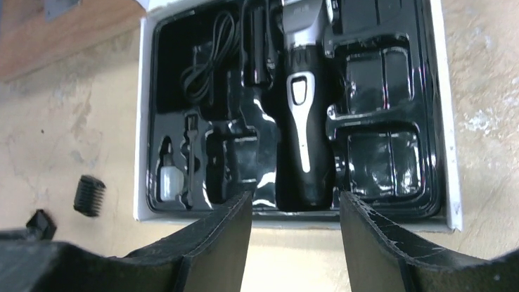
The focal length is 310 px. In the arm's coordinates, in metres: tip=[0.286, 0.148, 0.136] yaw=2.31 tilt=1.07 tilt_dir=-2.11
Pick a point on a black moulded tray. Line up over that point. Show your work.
Black moulded tray: pixel (385, 134)
Where the gripper would land: (363, 201)
Gap right in the picture: about 0.030 m
Gap up in the picture: about 0.045 m
Picture right, in the arm's axes = (cos(yaw), sin(yaw)) = (cos(2.31), sin(2.31)) = (-0.674, 0.739)
Picture up, in the arm's axes = (-sin(yaw), cos(yaw)) = (-0.739, -0.674)
Move = gap right * picture right + gap up * picture up = 0.030 * (-0.674, 0.739) + 0.045 * (-0.739, -0.674) = (-0.053, -0.008) m
Goal = tip + move = (0.286, 0.148) + (-0.053, -0.008) = (0.233, 0.140) m
Distance to move = sqrt((-0.053)^2 + (-0.008)^2) = 0.054 m
Lined up to begin with (within 0.02 m)? 0.054 >= 0.02, so no
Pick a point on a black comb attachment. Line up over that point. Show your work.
Black comb attachment: pixel (90, 186)
Where the gripper would land: (363, 201)
Gap right in the picture: about -0.367 m
Gap up in the picture: about 0.021 m
Picture right, in the arm's axes = (cos(yaw), sin(yaw)) = (cos(2.31), sin(2.31)) = (-0.674, 0.739)
Picture up, in the arm's axes = (-sin(yaw), cos(yaw)) = (-0.739, -0.674)
Move = gap right * picture right + gap up * picture up = -0.367 * (-0.674, 0.739) + 0.021 * (-0.739, -0.674) = (0.232, -0.285) m
Goal = tip + move = (0.286, 0.148) + (0.232, -0.285) = (0.518, -0.137) m
Distance to move = sqrt(0.232^2 + (-0.285)^2) = 0.367 m
Lined up to begin with (within 0.02 m)? 0.367 >= 0.02, so no
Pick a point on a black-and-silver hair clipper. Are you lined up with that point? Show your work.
Black-and-silver hair clipper: pixel (308, 14)
Where the gripper would land: (363, 201)
Gap right in the picture: about -0.022 m
Gap up in the picture: about 0.146 m
Picture right, in the arm's axes = (cos(yaw), sin(yaw)) = (cos(2.31), sin(2.31)) = (-0.674, 0.739)
Picture up, in the arm's axes = (-sin(yaw), cos(yaw)) = (-0.739, -0.674)
Move = gap right * picture right + gap up * picture up = -0.022 * (-0.674, 0.739) + 0.146 * (-0.739, -0.674) = (-0.093, -0.115) m
Goal = tip + move = (0.286, 0.148) + (-0.093, -0.115) = (0.193, 0.033) m
Distance to move = sqrt((-0.093)^2 + (-0.115)^2) = 0.148 m
Lined up (within 0.02 m)? 0.148 >= 0.02, so no
